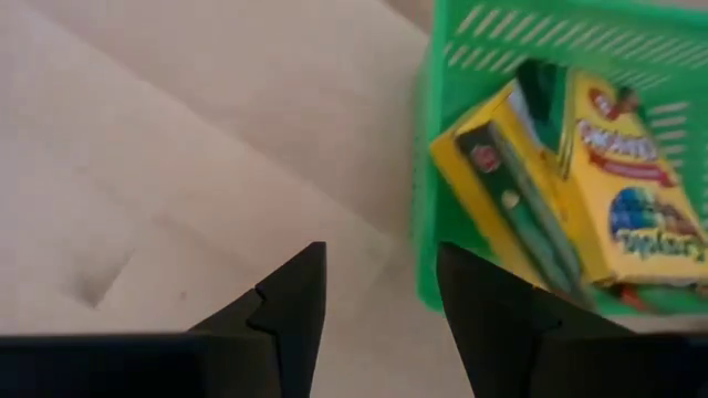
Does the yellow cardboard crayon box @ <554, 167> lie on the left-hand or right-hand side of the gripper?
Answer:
right
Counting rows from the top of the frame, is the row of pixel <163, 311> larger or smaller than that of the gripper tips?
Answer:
larger
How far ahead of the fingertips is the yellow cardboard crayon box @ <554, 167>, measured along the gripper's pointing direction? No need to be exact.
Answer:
0.04 metres
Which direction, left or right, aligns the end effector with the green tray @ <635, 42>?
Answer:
right
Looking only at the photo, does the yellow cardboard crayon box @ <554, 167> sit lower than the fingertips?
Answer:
no
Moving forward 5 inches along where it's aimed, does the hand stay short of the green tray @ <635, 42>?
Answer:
no
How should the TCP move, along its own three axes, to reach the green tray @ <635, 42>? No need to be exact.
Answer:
right by 0.10 metres, then up by 0.06 metres, then forward by 0.06 metres
